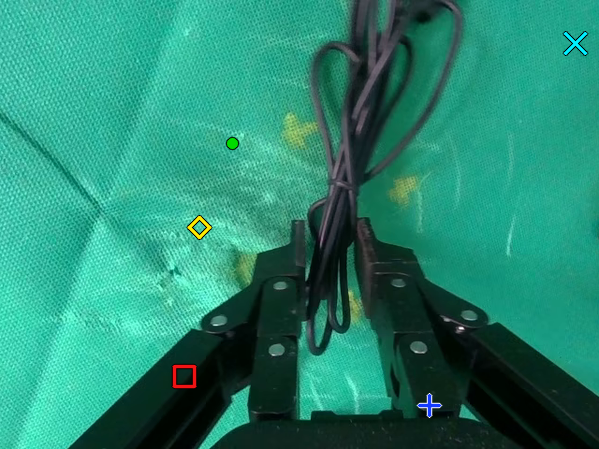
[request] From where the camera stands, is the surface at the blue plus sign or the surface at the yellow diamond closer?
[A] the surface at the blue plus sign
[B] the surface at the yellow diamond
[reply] A
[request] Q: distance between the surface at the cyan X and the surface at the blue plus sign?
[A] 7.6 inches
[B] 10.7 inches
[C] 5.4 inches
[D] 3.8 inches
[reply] A
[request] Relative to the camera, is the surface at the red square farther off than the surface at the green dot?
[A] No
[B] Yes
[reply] A
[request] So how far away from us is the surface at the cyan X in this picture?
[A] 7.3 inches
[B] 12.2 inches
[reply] A
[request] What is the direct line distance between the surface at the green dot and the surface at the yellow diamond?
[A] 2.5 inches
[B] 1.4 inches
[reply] B
